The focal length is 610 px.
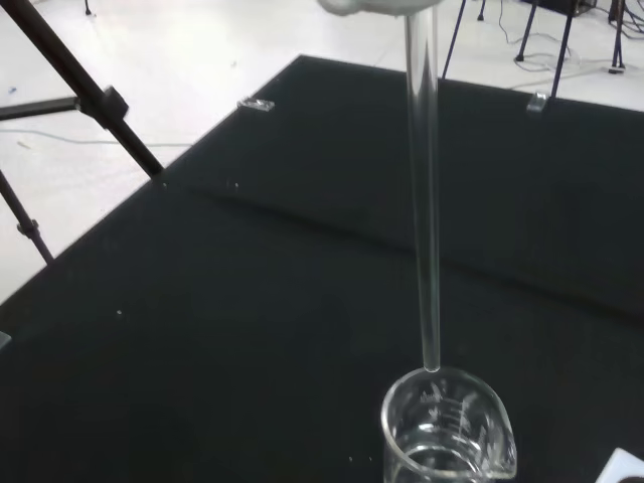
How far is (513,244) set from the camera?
56.5 centimetres

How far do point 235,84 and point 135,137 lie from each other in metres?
1.63

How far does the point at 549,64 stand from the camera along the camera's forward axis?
2220mm

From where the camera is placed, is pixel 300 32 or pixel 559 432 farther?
pixel 300 32

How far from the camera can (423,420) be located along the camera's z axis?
380 millimetres

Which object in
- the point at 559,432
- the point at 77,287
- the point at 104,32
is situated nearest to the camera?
the point at 559,432

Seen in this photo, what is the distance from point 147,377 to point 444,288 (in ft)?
0.83

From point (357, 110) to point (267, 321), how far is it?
0.35 m

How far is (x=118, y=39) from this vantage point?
2596 mm

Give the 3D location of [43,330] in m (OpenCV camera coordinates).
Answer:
(-0.237, 0.074, 0.523)

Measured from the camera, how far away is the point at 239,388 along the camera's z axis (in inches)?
18.37

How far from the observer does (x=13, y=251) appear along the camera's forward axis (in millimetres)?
1634

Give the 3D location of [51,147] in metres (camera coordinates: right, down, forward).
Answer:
(-0.872, -0.304, 1.982)

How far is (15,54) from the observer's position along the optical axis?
2537 mm

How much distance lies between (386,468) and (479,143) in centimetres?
43.7

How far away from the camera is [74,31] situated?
268.7 cm

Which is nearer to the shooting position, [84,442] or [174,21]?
[84,442]

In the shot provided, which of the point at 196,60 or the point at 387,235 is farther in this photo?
the point at 196,60

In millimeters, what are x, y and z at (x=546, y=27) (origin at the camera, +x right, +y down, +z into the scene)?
(870, -844, 2434)

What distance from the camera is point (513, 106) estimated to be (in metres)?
0.74

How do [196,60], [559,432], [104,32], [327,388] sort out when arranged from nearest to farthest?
[559,432], [327,388], [196,60], [104,32]

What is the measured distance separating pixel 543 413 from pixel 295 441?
0.18 m

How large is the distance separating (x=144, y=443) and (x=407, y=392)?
0.20 m
